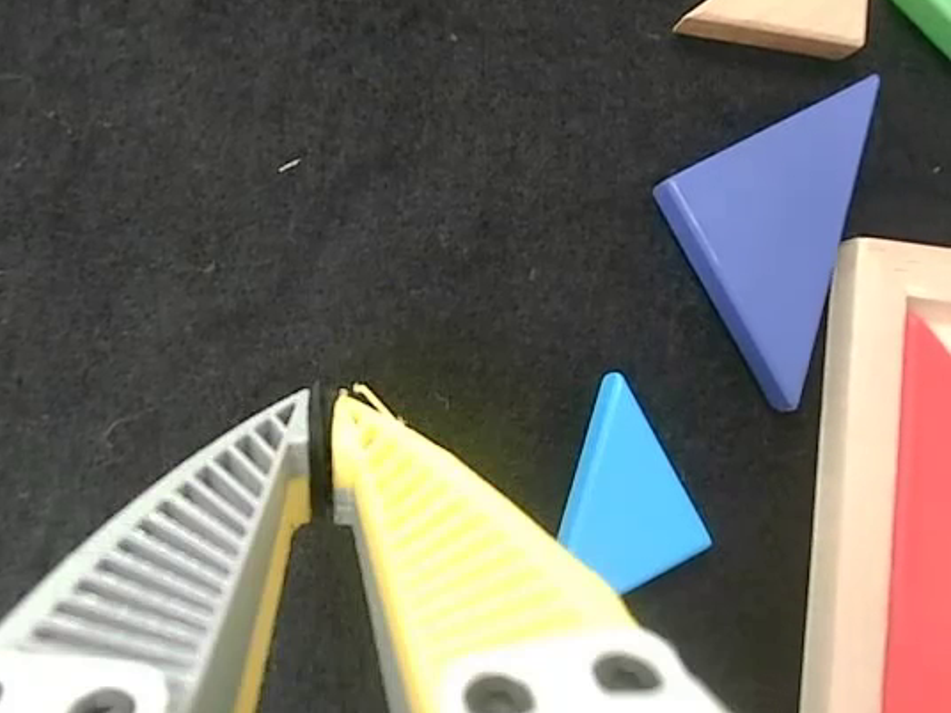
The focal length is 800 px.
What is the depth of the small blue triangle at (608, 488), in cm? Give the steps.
Actual size ≈ 2.1 cm
Endpoints: (562, 513), (667, 457)
Size in the image = √((667 − 562)² + (513 − 457)²) = 119 px
Depth = focal length × actual size ÷ size in the image = 800 × 2.1 ÷ 119 = 14.1 cm
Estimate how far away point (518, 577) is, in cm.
8.9
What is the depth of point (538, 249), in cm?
15.6
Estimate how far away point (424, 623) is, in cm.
8.5
